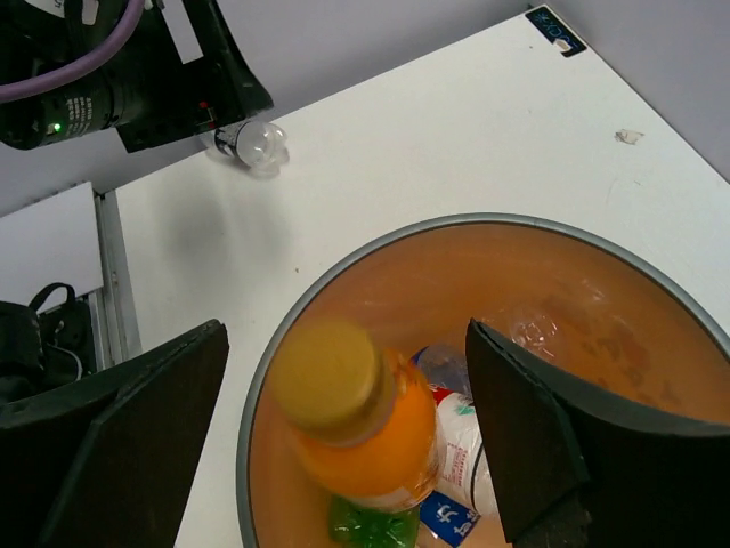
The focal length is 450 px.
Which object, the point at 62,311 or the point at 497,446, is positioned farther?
the point at 62,311

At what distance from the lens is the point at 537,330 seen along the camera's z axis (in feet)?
1.008

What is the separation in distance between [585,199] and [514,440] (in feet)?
1.615

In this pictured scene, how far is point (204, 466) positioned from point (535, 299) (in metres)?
0.372

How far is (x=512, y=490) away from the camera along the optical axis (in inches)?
4.07

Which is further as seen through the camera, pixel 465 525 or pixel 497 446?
pixel 465 525

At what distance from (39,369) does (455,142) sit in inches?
21.06

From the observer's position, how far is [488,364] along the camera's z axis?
12.3cm

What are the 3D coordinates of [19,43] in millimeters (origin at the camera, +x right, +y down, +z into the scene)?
(-173, -119, 222)

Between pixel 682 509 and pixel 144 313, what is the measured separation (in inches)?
23.24

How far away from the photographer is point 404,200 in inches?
22.01

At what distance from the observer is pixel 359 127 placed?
2.039ft

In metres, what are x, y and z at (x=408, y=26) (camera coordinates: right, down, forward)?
(0.064, -0.374, 0.654)

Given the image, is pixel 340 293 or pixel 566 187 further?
pixel 566 187

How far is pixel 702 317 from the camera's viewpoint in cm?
21.1

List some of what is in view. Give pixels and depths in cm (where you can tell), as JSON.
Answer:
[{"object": "red-label bottle", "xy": [472, 457], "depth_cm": 25.4}, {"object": "orange bottle", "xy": [365, 434]}]

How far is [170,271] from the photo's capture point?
573 millimetres

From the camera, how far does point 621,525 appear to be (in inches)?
2.51
